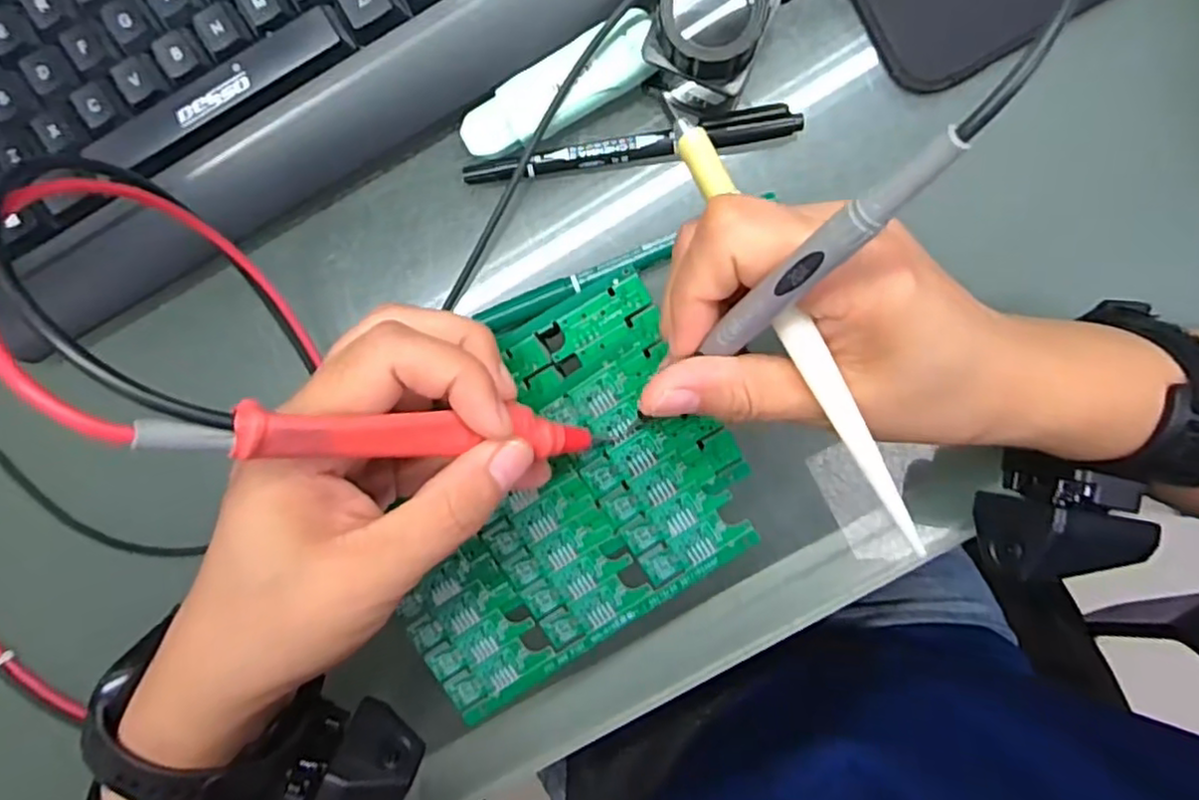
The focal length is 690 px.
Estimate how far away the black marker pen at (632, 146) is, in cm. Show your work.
Edges: (471, 185), (804, 116)
Real size across the view ≈ 14.1 cm
Apparent size = √((804 - 471)² + (185 - 116)²) = 340 px
Depth = focal length · real size / apparent size = 690 · 14.1 / 340 = 28.6 cm
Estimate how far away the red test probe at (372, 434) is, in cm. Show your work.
Edges: (131, 440), (612, 440)
Real size across the view ≈ 13.9 cm
Apparent size = 612 - 131 = 481 px
Depth = focal length · real size / apparent size = 690 · 13.9 / 481 = 19.9 cm
